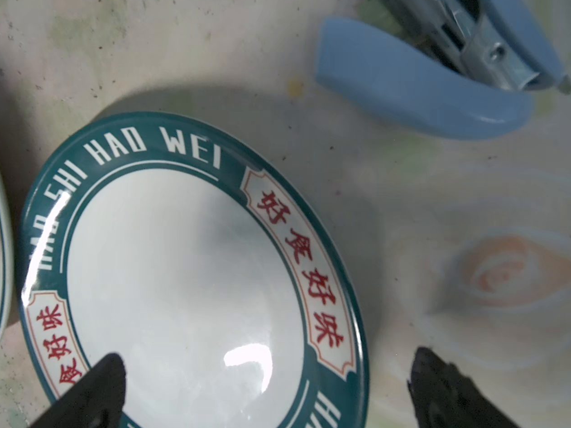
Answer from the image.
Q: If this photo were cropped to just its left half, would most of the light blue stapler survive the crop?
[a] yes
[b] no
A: b
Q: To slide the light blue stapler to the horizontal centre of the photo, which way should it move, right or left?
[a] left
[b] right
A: a
